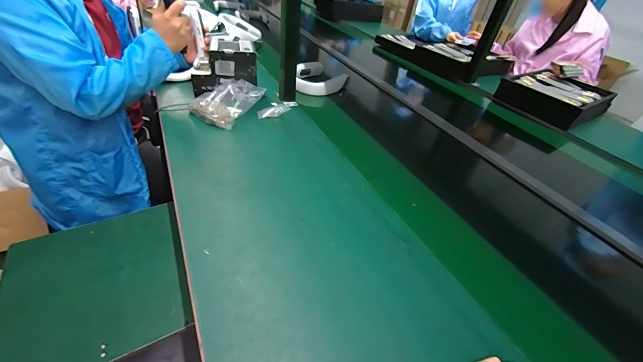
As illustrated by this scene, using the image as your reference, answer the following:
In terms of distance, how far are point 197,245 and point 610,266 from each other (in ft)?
6.015

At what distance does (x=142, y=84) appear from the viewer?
2.311ft

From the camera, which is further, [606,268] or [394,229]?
[606,268]

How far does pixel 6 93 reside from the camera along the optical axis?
0.648 m

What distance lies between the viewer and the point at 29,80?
0.598m

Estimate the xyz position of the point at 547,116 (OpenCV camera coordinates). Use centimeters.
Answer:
(85.7, -24.5, 105.3)

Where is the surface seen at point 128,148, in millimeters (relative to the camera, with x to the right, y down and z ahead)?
(-567, -95, 812)

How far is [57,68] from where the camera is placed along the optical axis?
1.919 feet

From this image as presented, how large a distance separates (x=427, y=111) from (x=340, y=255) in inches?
71.84

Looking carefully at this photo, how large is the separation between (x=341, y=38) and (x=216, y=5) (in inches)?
47.33

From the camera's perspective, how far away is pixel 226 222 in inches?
19.43

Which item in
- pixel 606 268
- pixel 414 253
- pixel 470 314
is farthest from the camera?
pixel 606 268

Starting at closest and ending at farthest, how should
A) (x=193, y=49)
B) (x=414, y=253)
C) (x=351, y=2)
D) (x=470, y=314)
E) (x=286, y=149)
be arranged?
(x=470, y=314) < (x=414, y=253) < (x=286, y=149) < (x=193, y=49) < (x=351, y=2)

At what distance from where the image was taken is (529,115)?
3.626 feet

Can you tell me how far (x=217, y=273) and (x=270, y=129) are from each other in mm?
435

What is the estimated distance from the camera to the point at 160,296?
630 millimetres

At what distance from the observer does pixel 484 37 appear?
1.164 meters

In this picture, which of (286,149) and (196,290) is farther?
(286,149)

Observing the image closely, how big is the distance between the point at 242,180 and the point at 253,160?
2.99 inches

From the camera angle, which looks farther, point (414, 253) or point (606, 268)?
point (606, 268)

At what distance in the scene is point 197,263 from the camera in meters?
0.431

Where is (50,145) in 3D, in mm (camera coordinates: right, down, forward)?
(-709, -94, 727)

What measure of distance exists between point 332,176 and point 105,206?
2.422 ft
